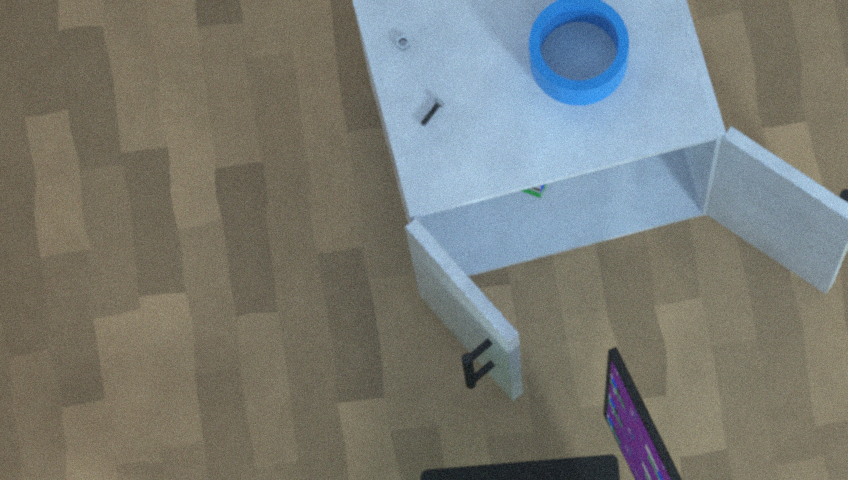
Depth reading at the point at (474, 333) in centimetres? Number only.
274

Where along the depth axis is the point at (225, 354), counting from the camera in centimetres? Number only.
290

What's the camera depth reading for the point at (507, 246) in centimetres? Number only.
290

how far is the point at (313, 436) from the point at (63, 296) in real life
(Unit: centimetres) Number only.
31

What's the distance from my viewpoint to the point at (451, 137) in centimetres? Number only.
264

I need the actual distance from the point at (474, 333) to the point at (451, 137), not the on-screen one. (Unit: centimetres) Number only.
22

